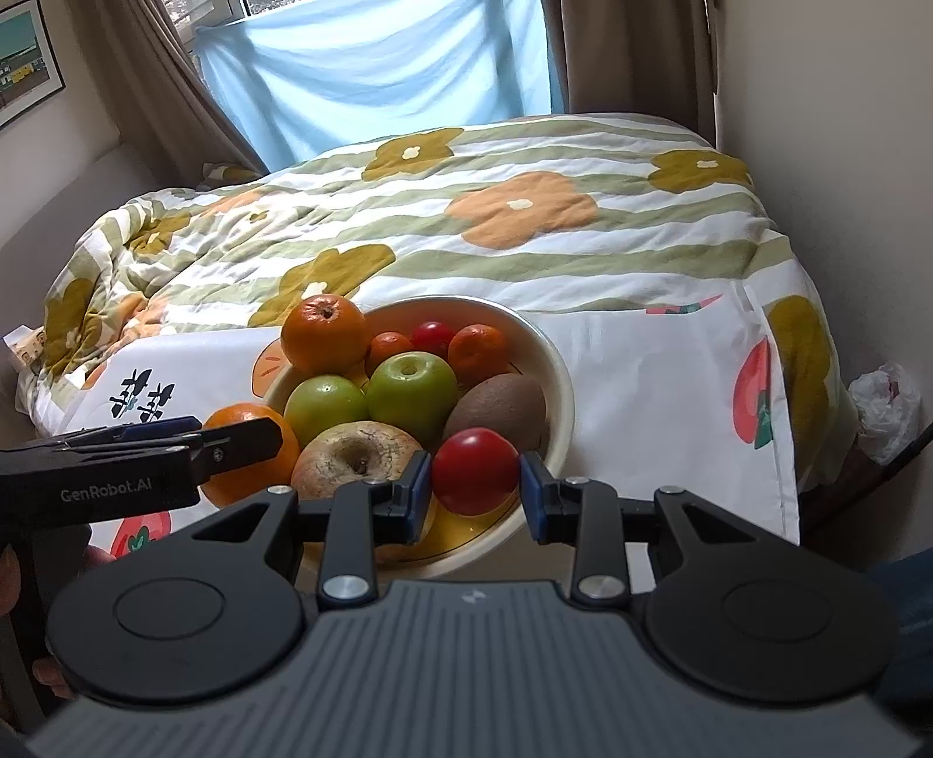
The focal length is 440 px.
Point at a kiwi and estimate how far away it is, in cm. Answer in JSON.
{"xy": [507, 403], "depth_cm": 22.9}
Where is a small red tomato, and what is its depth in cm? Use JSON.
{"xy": [474, 469], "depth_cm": 13.4}
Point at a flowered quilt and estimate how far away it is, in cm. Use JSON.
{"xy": [549, 214], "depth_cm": 75.7}
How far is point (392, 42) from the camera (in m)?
1.198
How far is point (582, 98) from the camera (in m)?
1.163
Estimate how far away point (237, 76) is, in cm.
125.8
